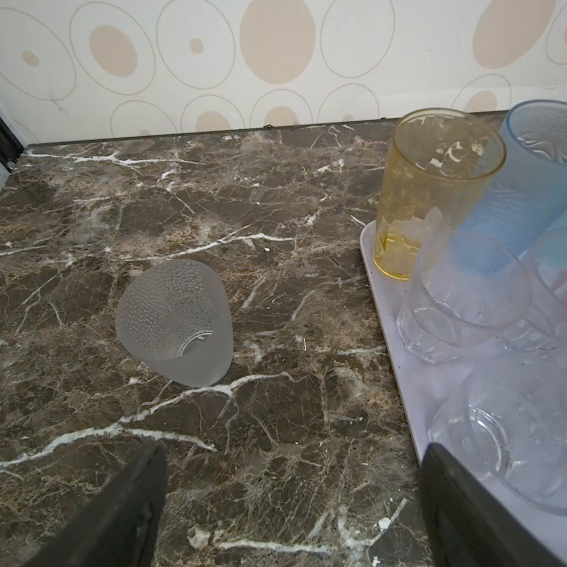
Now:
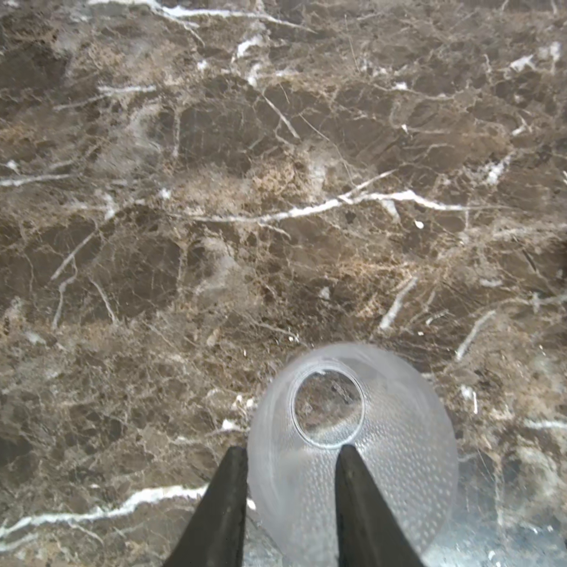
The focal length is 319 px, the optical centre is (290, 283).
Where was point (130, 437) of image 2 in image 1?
[59, 398]
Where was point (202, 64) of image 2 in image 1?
[140, 184]
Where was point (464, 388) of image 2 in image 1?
[297, 336]
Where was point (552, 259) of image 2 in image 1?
[347, 259]
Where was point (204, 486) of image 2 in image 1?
[110, 425]
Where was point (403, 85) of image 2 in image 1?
[257, 184]
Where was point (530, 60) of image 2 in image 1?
[328, 167]
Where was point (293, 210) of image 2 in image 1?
[189, 250]
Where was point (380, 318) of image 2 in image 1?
[242, 302]
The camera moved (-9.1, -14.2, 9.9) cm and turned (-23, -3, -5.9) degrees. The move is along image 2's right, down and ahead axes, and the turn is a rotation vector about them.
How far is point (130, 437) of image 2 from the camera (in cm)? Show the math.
In image 1: (59, 398)
Lens distortion: small, but non-square pixels can throw off triangulation
Depth by eye ~ 21.3 cm
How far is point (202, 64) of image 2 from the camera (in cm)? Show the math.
In image 1: (140, 184)
Lens distortion: small, but non-square pixels can throw off triangulation
Depth by eye ~ 25.8 cm
